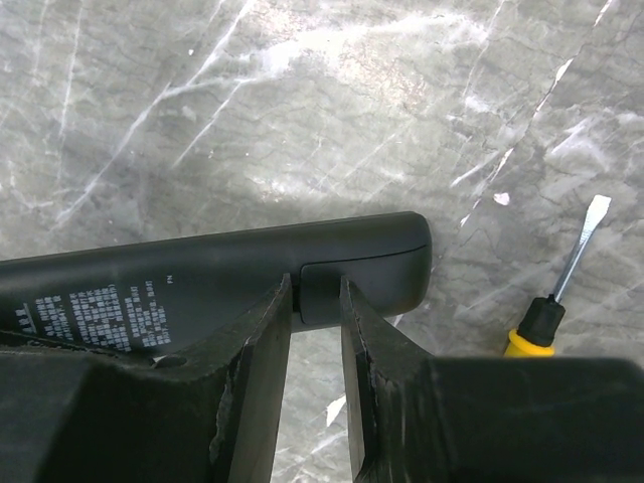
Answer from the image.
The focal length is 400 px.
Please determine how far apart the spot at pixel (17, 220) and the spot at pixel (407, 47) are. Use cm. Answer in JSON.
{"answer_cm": 24.8}
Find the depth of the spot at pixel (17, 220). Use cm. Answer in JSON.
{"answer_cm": 24.2}
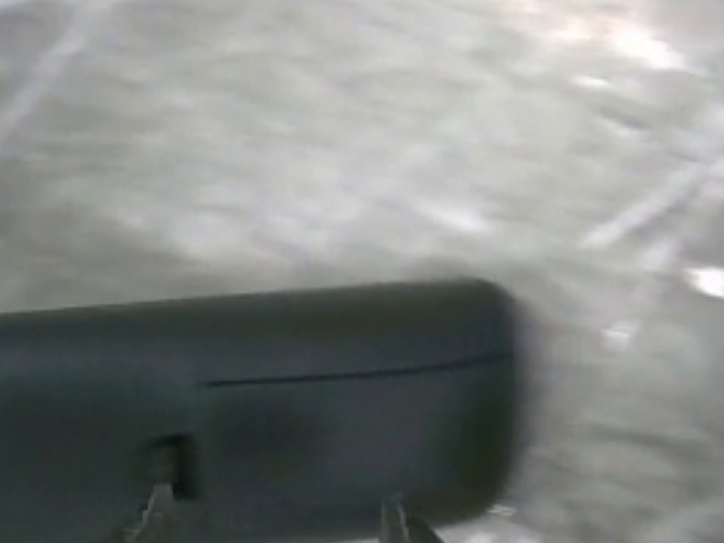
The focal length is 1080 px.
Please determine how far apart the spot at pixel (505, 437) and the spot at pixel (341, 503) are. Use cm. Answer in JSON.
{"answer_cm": 3.2}
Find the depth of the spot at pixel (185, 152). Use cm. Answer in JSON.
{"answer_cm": 22.8}
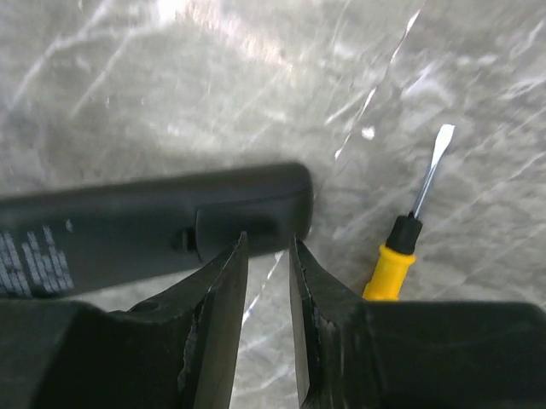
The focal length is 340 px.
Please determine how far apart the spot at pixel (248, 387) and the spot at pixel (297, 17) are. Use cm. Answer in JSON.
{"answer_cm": 22.3}
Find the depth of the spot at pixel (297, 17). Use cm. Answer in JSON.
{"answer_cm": 16.6}
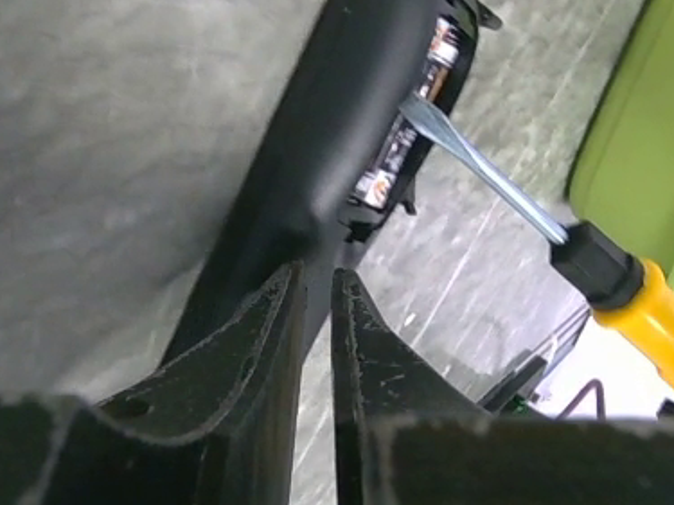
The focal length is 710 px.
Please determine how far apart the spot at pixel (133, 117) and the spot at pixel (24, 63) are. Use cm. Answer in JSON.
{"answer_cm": 2.4}
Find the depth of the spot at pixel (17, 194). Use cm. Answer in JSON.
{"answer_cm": 11.0}
